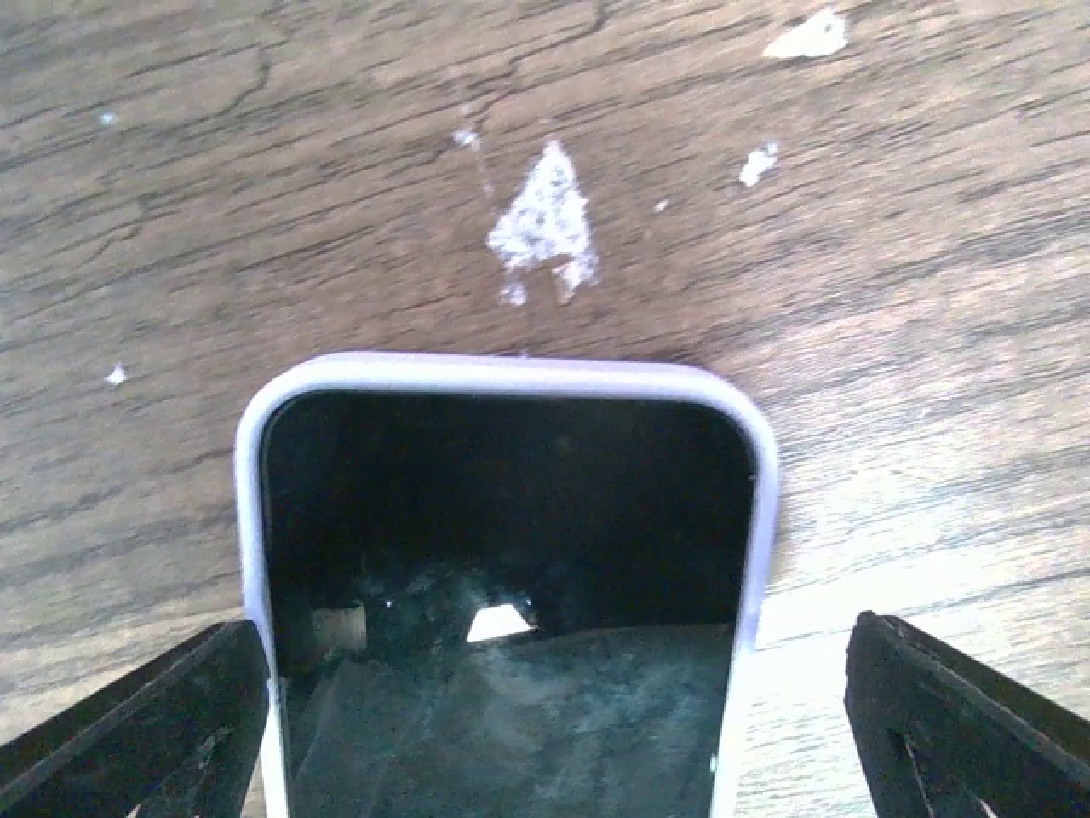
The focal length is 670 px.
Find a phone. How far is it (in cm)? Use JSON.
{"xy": [504, 554], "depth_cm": 9.7}
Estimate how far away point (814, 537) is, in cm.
11.0
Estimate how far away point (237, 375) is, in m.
0.099
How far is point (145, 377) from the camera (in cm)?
9.9
